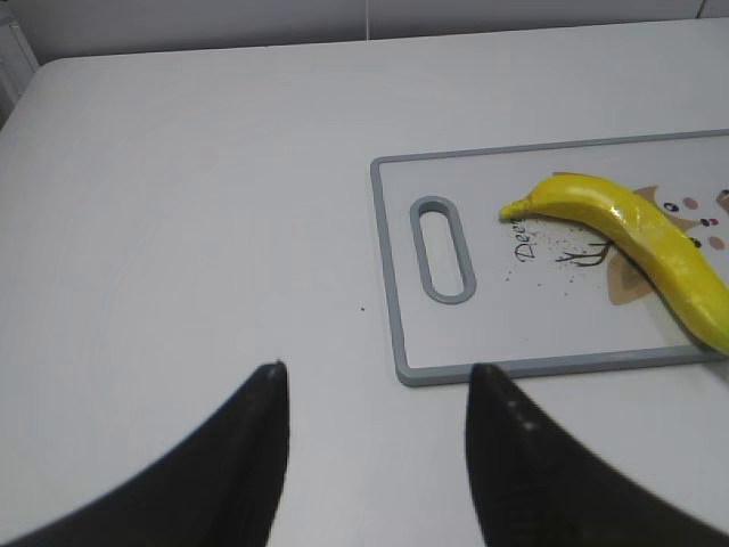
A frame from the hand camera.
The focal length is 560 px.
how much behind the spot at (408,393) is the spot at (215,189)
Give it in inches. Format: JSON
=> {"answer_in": 5.5}
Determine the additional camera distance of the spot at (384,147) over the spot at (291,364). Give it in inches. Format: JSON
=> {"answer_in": 5.9}
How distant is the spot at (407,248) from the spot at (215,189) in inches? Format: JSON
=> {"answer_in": 7.5}
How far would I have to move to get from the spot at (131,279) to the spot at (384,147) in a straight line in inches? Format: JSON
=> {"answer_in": 10.1}
